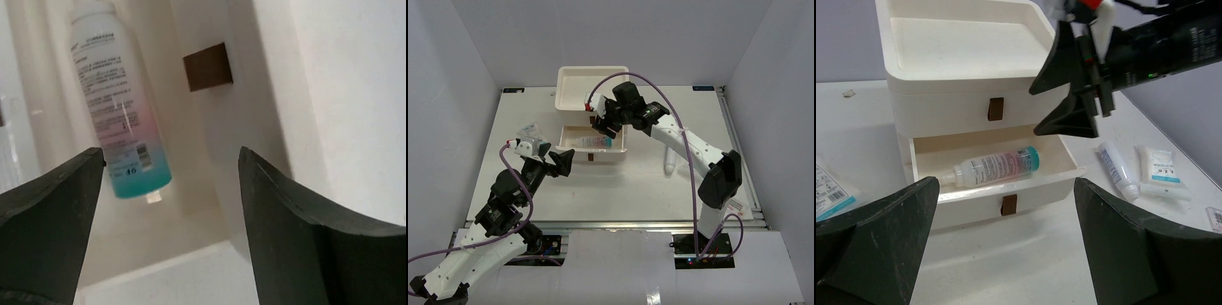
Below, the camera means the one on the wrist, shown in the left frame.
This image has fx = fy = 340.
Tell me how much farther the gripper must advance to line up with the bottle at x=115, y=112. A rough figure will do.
7 cm
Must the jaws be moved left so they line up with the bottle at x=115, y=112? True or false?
True
